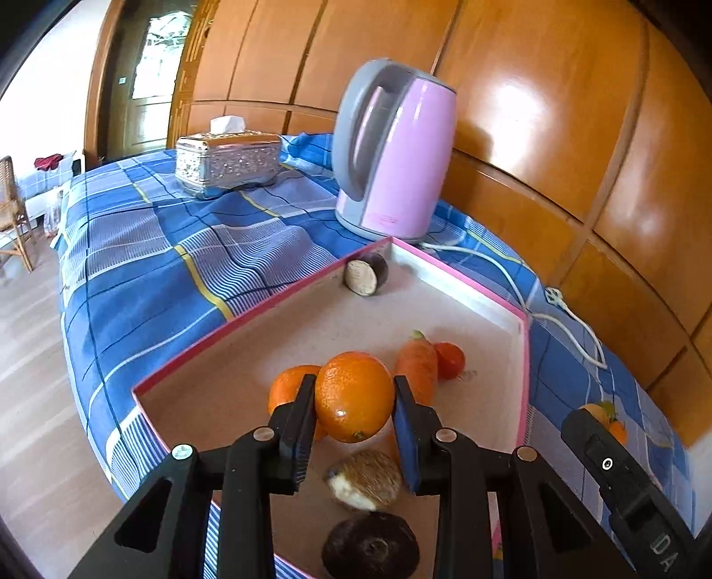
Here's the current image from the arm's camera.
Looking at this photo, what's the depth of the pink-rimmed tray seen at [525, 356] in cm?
Relative to the camera, the pink-rimmed tray seen at [525, 356] sits at a depth of 20.9 cm.
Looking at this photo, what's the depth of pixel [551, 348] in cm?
Relative to the camera, pixel [551, 348] sits at a depth of 28.1 cm.
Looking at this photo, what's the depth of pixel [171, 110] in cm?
Relative to the camera, pixel [171, 110] sits at a depth of 157.9 cm.
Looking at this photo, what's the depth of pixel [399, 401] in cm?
Relative to the camera, pixel [399, 401] sits at a depth of 10.0 cm.
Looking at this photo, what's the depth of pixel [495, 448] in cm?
Relative to the camera, pixel [495, 448] sits at a depth of 15.8 cm.
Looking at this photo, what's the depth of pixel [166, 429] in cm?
Relative to the camera, pixel [166, 429] sits at a depth of 11.3 cm.
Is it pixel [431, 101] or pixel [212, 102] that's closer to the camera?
Of the two, pixel [431, 101] and pixel [212, 102], the one nearest the camera is pixel [431, 101].
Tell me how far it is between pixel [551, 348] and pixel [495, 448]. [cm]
As the crow flies, pixel [551, 348] to pixel [495, 448] is 20.1 cm.
